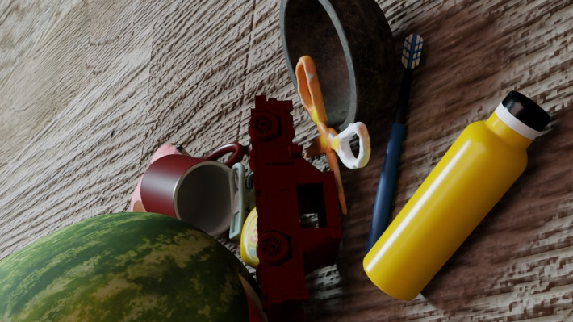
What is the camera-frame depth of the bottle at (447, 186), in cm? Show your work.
Edges: (532, 102), (381, 291)
Actual size parallel to the image plane ≈ 15.1 cm
Apparent size = sqrt((532 - 381)^2 + (291 - 102)^2) = 242 px
Focal length ≈ 740 px
Distance = focal length * actual size / apparent size = 740 * 15.1 / 242 = 46.2 cm
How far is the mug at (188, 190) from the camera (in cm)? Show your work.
Edges: (131, 199), (231, 199)
Actual size parallel to the image plane ≈ 9.9 cm
Apparent size = 231 - 131 = 100 px
Distance = focal length * actual size / apparent size = 740 * 9.9 / 100 = 73.3 cm
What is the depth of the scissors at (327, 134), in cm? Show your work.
Edges: (304, 56), (346, 213)
Actual size parallel to the image plane ≈ 12.2 cm
Apparent size = sqrt((346 - 304)^2 + (213 - 56)^2) = 163 px
Distance = focal length * actual size / apparent size = 740 * 12.2 / 163 = 55.4 cm
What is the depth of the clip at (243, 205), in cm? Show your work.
Edges: (239, 162), (238, 236)
Actual size parallel to the image plane ≈ 6.8 cm
Apparent size = sqrt((239 - 238)^2 + (236 - 162)^2) = 74 px
Distance = focal length * actual size / apparent size = 740 * 6.8 / 74 = 68.0 cm
